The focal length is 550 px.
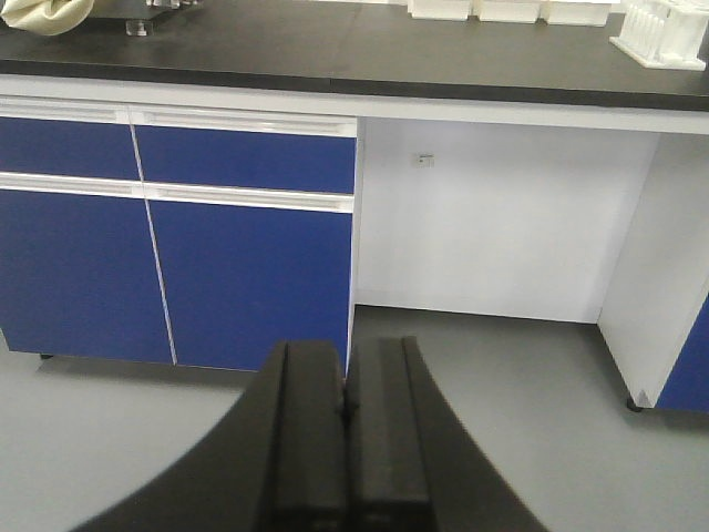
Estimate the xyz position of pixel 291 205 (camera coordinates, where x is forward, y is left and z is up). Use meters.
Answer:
(1.004, 0.093, 0.066)

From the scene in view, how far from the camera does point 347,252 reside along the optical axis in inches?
41.07

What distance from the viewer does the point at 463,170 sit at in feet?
4.240

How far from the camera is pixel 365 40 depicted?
3.546 feet

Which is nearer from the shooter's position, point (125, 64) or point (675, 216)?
point (125, 64)

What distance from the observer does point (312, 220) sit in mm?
1014

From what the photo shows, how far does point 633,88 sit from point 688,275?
1.330ft

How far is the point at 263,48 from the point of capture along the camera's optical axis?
1005 millimetres

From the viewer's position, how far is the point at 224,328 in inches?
46.18

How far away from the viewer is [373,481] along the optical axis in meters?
0.074

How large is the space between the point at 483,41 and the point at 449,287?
2.100ft

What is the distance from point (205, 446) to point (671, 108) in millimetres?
942

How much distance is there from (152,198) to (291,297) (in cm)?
33.0

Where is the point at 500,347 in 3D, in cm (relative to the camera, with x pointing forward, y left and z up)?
(137.4, -39.3, -26.5)

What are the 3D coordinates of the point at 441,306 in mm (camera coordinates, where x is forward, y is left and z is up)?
(1502, -270, -178)

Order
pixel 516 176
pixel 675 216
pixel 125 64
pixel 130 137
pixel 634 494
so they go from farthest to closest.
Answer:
1. pixel 516 176
2. pixel 675 216
3. pixel 634 494
4. pixel 130 137
5. pixel 125 64

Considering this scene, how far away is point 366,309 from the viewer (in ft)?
4.853

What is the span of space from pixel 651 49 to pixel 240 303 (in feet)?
2.958

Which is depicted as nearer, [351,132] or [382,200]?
[351,132]

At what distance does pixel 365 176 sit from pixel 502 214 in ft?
1.142

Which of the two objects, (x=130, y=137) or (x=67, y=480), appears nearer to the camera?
(x=130, y=137)

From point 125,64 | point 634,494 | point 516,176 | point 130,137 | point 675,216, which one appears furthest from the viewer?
point 516,176

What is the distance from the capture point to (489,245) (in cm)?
138.8
